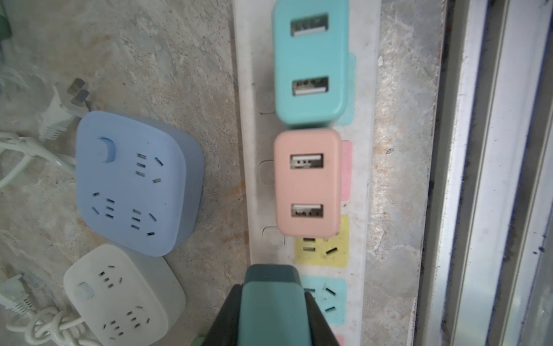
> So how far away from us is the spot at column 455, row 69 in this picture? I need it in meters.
Roughly 0.118 m.
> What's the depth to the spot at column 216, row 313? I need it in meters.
I'd say 0.194 m.
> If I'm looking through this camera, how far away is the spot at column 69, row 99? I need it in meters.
0.158 m from the camera.
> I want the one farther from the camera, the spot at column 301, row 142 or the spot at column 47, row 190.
The spot at column 47, row 190 lies farther out.
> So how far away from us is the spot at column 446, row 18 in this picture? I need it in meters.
Depth: 0.115 m.
